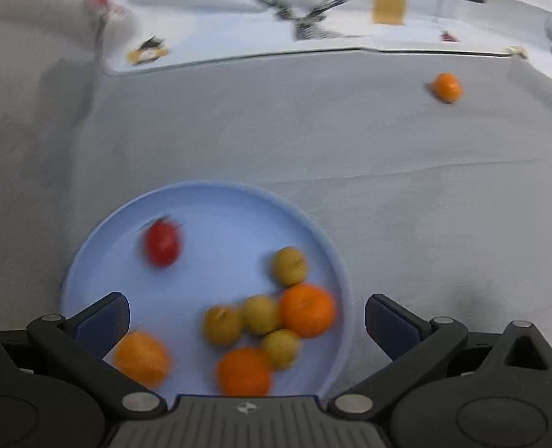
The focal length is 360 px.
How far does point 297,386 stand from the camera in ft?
0.737

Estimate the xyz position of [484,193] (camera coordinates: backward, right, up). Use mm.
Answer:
(-355, 233, 32)

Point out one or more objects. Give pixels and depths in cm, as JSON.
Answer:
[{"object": "grey cloth-covered counter", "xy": [309, 147], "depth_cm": 36.3}, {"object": "lone orange", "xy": [446, 87], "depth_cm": 41.9}]

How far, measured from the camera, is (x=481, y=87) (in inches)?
18.08

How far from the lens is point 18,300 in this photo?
189mm

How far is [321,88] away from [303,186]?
0.153 metres

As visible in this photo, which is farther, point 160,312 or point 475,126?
point 475,126

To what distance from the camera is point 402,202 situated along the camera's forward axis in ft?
1.103

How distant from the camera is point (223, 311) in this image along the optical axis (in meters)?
0.241

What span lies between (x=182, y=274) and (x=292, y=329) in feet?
0.297

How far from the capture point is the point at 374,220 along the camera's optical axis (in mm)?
322

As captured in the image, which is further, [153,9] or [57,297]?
[153,9]

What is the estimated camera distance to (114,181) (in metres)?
0.308

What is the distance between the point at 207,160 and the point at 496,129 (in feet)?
1.252

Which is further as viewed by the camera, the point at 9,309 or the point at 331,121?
the point at 331,121

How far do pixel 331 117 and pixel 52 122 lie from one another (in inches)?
11.28

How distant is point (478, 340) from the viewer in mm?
89

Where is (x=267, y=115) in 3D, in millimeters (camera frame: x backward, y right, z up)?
(-382, -8, 118)
